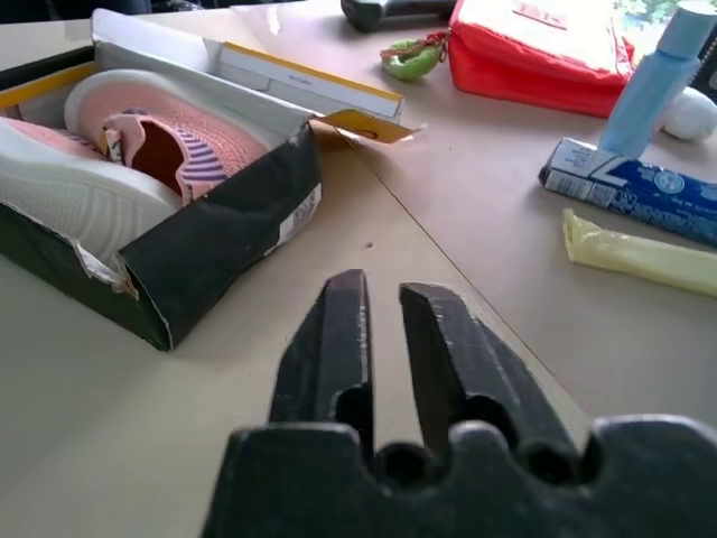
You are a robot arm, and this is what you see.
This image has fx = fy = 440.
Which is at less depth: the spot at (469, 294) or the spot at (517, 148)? The spot at (469, 294)
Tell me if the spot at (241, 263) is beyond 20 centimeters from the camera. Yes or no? Yes
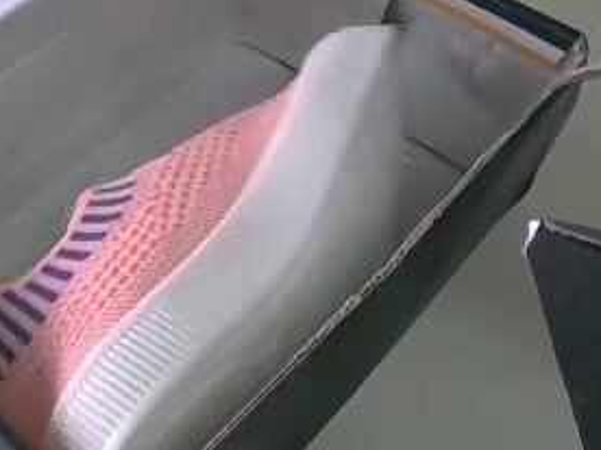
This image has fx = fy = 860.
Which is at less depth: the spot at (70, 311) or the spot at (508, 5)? The spot at (70, 311)
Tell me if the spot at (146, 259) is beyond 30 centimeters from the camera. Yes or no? No
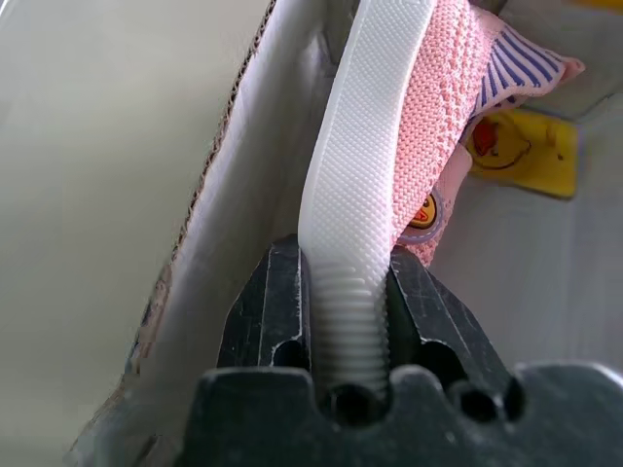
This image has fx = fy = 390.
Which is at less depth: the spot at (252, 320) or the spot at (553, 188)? The spot at (252, 320)
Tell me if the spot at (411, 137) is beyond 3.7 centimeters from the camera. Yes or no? Yes
